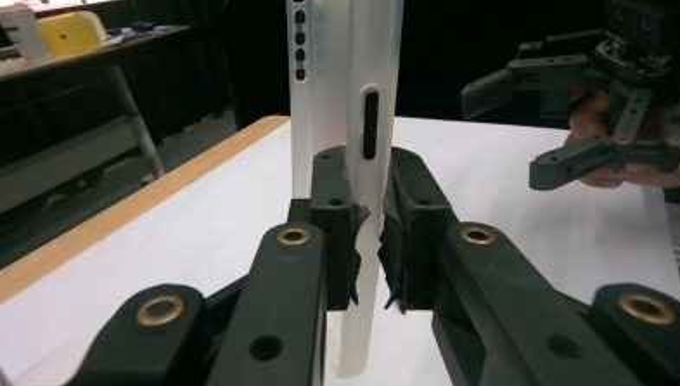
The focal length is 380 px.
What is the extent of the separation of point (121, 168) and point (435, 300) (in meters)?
2.376

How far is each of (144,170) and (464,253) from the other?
2274mm

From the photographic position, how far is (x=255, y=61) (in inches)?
55.68

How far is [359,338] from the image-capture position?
0.388 feet

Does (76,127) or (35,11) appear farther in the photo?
(76,127)

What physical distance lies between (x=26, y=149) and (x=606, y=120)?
2016 mm

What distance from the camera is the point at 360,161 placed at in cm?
9.3

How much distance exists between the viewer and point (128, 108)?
5.331 ft

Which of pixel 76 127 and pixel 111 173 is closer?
pixel 76 127

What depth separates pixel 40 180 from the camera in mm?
1478

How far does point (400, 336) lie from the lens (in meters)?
0.262

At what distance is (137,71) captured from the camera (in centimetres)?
207.6

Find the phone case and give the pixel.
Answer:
(345,116)

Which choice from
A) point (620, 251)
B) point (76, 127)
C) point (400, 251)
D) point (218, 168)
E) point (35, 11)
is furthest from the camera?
point (76, 127)

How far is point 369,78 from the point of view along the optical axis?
8.4cm

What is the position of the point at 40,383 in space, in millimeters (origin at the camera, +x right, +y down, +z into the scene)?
(-211, 135, 261)

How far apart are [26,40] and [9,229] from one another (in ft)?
3.509

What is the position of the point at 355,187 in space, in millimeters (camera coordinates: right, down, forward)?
(4, -1, 96)

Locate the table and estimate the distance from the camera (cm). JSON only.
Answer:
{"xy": [492, 160], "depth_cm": 45.4}
